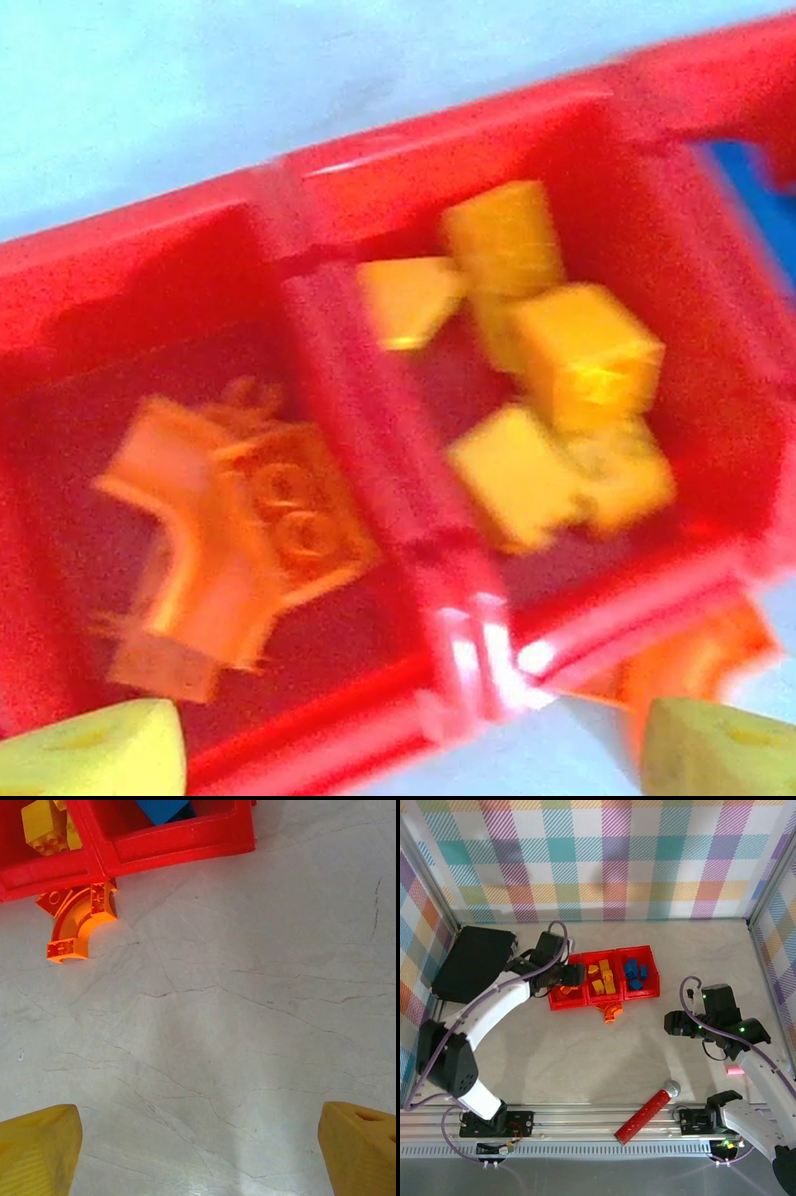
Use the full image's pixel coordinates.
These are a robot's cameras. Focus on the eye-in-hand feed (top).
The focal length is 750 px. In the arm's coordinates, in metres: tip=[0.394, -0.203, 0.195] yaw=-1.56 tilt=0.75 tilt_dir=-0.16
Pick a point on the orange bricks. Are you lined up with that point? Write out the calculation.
Orange bricks: at (236, 542)
Where the gripper would land if lowered vertically: (335, 701)
Error right in the picture ≈ -0.031 m
Error up in the picture ≈ 0.048 m
Picture right, in the arm's axes = (cos(yaw), sin(yaw)) = (cos(-1.56), sin(-1.56)) = (0.011, -1.000)
Picture up, in the arm's axes = (-sin(yaw), cos(yaw)) = (1.000, 0.011)
Move = error right × picture right + error up × picture up = -0.031 × (0.011, -1.000) + 0.048 × (1.000, 0.011) = (0.048, 0.032) m
Goal = tip + move = (0.394, -0.203) + (0.048, 0.032) = (0.442, -0.171) m
Distance to move = √(0.048² + 0.032²) = 0.058 m
Lined up (within 0.02 m)? 0.058 ≥ 0.02, so no
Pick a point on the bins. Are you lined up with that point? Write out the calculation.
Bins: at (360, 353)
Where the gripper would land if lowered vertically: (335, 701)
Error right in the picture ≈ 0.002 m
Error up in the picture ≈ 0.094 m
Picture right, in the arm's axes = (cos(yaw), sin(yaw)) = (cos(-1.56), sin(-1.56)) = (0.011, -1.000)
Picture up, in the arm's axes = (-sin(yaw), cos(yaw)) = (1.000, 0.011)
Move = error right × picture right + error up × picture up = 0.002 × (0.011, -1.000) + 0.094 × (1.000, 0.011) = (0.094, -0.001) m
Goal = tip + move = (0.394, -0.203) + (0.094, -0.001) = (0.488, -0.204) m
Distance to move = √(0.094² + (-0.001)²) = 0.094 m
Lined up (within 0.02 m)? 0.094 ≥ 0.02, so no
